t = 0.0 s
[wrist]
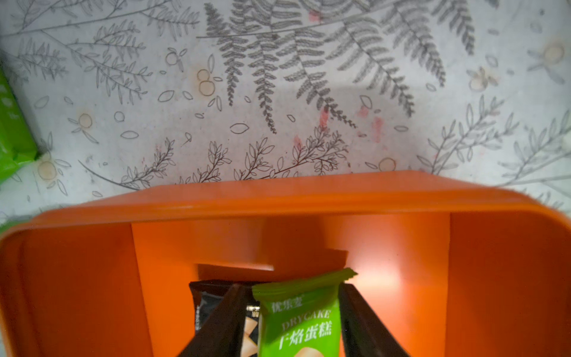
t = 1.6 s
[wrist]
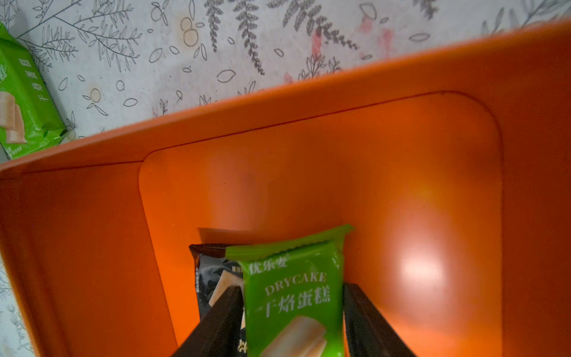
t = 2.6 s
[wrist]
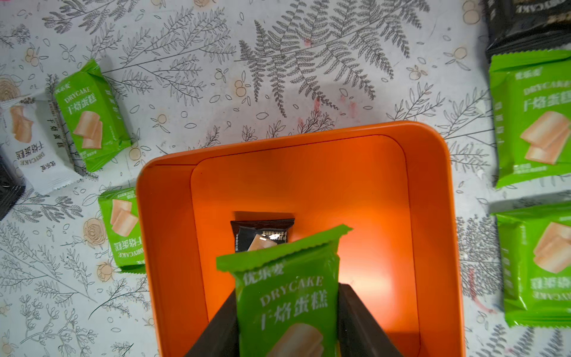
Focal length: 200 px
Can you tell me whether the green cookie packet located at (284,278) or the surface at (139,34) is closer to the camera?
the green cookie packet located at (284,278)
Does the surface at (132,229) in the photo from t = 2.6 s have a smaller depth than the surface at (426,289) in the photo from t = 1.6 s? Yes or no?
no
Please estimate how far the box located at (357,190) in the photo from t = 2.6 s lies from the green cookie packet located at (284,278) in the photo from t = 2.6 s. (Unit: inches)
4.4in
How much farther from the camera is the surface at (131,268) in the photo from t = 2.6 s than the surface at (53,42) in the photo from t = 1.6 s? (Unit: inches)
2.3in
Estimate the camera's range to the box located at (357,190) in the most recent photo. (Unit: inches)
6.4in
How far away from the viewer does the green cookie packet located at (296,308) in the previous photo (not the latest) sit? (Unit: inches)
3.2in
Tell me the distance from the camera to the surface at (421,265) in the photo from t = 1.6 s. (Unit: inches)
3.6in
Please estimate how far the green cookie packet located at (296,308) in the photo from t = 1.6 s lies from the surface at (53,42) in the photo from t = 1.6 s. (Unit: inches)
8.3in
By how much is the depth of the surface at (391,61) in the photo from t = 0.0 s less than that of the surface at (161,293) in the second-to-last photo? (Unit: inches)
1.2in
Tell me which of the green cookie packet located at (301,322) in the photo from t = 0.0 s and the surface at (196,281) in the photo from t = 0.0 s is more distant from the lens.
the surface at (196,281) in the photo from t = 0.0 s
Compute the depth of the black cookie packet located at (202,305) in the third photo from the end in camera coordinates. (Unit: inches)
4.4in
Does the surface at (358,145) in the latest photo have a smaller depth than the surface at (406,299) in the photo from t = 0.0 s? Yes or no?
no
